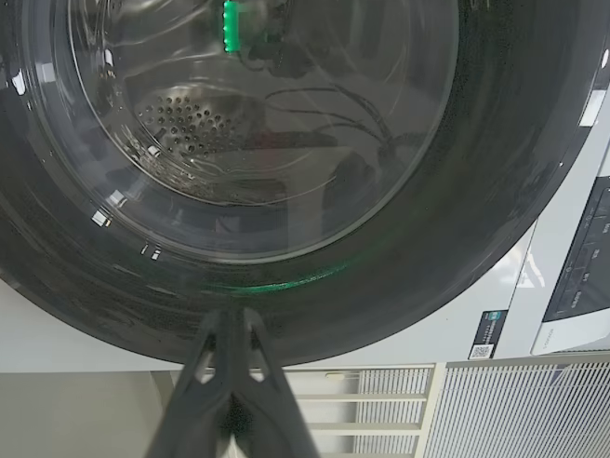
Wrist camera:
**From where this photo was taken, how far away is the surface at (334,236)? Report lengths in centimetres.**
44.2

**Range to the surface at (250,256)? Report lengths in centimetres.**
44.3

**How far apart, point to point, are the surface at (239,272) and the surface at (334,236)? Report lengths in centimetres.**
9.7

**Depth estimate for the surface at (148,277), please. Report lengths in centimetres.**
40.2

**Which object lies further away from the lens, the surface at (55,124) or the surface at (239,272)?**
surface at (239,272)

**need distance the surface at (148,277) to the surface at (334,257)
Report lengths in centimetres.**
17.7

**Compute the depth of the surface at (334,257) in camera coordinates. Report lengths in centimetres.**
44.2

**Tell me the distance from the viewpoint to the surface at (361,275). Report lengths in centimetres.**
43.4

